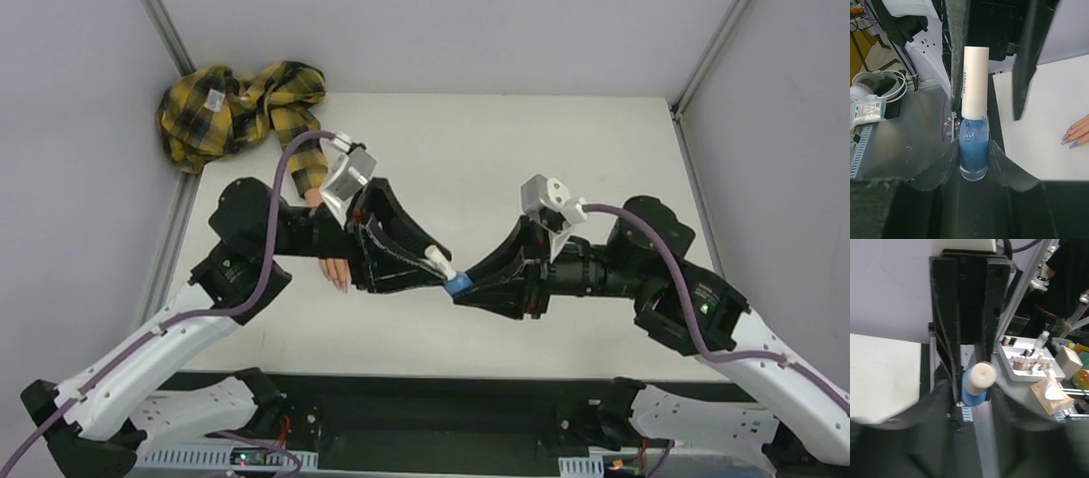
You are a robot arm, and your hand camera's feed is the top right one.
(1) I need the width of the small blue bottle located at [974, 149]. Use cm.
Solution: 1.7 cm.
(2) How long is the small blue bottle located at [974, 149]? Use cm.
Solution: 8.8 cm.
(3) Please tell me the depth of the white cap located at [975, 82] as seen from the camera. Use cm.
Solution: 11.6 cm.
